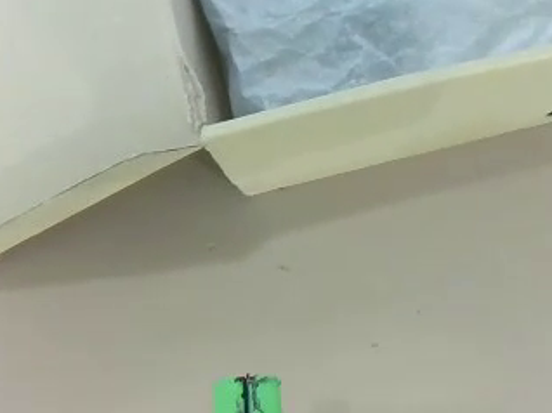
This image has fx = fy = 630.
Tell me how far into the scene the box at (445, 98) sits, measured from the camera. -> About 22.7 centimetres.
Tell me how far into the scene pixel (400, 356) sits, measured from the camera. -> About 31.3 centimetres.
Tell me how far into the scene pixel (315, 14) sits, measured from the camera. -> About 26.8 centimetres.
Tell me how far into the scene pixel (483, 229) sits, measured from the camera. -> About 31.9 centimetres.
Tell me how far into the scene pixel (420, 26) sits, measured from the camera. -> About 26.4 centimetres.
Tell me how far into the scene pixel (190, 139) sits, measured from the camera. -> About 21.7 centimetres.
